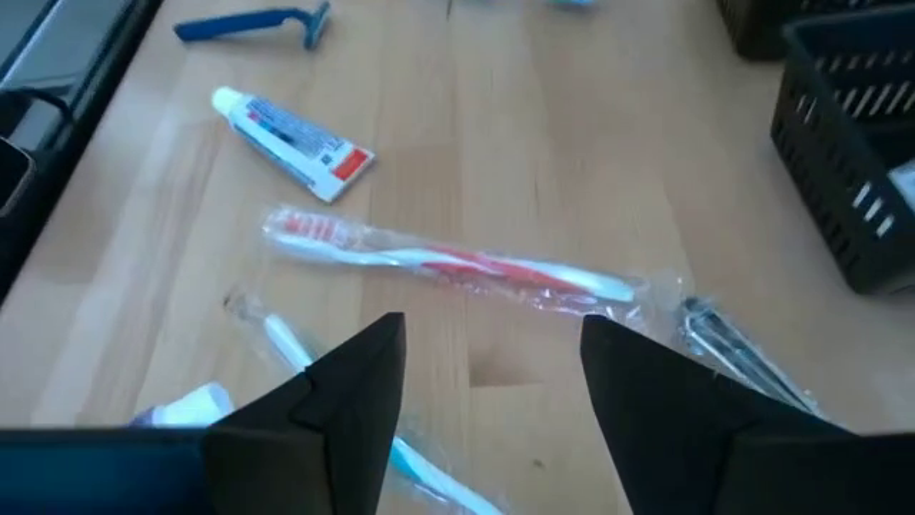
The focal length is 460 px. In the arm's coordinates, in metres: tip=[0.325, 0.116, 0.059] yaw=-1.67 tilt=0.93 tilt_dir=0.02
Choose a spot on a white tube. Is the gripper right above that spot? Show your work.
White tube: pixel (293, 138)
Where the gripper would land: (515, 409)
Gap right in the picture ≈ -0.107 m
Gap up in the picture ≈ 0.140 m
Picture right, in the arm's axes = (cos(yaw), sin(yaw)) = (cos(-1.67), sin(-1.67)) = (-0.099, -0.995)
Picture up, in the arm's axes = (-sin(yaw), cos(yaw)) = (0.995, -0.099)
Move = gap right × picture right + gap up × picture up = -0.107 × (-0.099, -0.995) + 0.140 × (0.995, -0.099) = (0.150, 0.093) m
New position = tip + move = (0.325, 0.116) + (0.150, 0.093) = (0.475, 0.209) m
Distance to move = √(0.150² + 0.093²) = 0.176 m
Lined up (within 0.02 m)? 0.176 ≥ 0.02, so no
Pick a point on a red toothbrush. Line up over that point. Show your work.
Red toothbrush: pixel (451, 261)
Where the gripper would land: (515, 409)
Gap right in the picture ≈ -0.023 m
Gap up in the picture ≈ 0.060 m
Picture right, in the arm's axes = (cos(yaw), sin(yaw)) = (cos(-1.67), sin(-1.67)) = (-0.099, -0.995)
Picture up, in the arm's axes = (-sin(yaw), cos(yaw)) = (0.995, -0.099)
Move = gap right × picture right + gap up × picture up = -0.023 × (-0.099, -0.995) + 0.060 × (0.995, -0.099) = (0.062, 0.017) m
New position = tip + move = (0.325, 0.116) + (0.062, 0.017) = (0.387, 0.133) m
Distance to move = √(0.062² + 0.017²) = 0.064 m
Already lined up (within 0.02 m)? 0.064 ≥ 0.02, so no
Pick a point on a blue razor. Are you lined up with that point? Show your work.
Blue razor: pixel (255, 25)
Where the gripper would land: (515, 409)
Gap right in the picture ≈ -0.158 m
Gap up in the picture ≈ 0.254 m
Picture right, in the arm's axes = (cos(yaw), sin(yaw)) = (cos(-1.67), sin(-1.67)) = (-0.099, -0.995)
Picture up, in the arm's axes = (-sin(yaw), cos(yaw)) = (0.995, -0.099)
Move = gap right × picture right + gap up × picture up = -0.158 × (-0.099, -0.995) + 0.254 × (0.995, -0.099) = (0.268, 0.132) m
New position = tip + move = (0.325, 0.116) + (0.268, 0.132) = (0.593, 0.248) m
Distance to move = √(0.268² + 0.132²) = 0.299 m
Lined up (within 0.02 m)? 0.299 ≥ 0.02, so no
